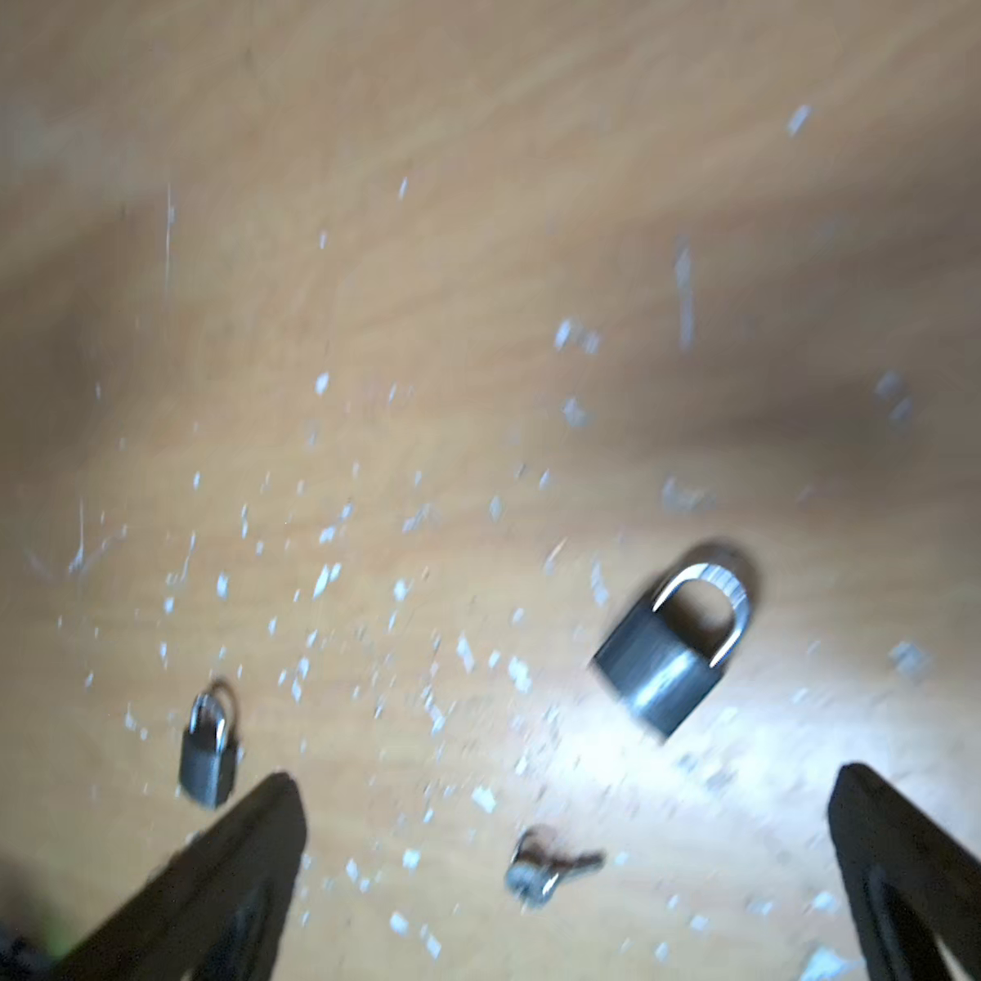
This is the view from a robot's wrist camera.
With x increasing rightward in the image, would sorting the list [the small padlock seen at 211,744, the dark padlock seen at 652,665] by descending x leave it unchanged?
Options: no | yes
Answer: no
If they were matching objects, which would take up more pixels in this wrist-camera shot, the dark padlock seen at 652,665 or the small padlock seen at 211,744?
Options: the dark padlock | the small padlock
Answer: the dark padlock
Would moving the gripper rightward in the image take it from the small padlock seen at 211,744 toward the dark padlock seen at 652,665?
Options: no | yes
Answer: yes
